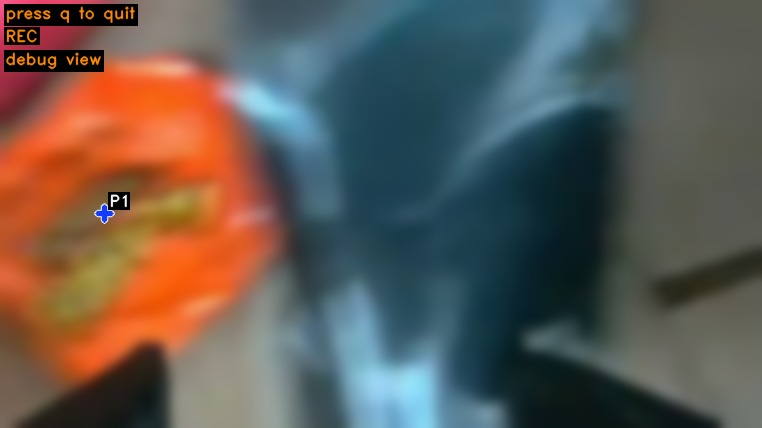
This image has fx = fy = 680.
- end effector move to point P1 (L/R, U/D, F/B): 4.9 centimetres left, 1.8 centimetres up and 3.4 centimetres forward
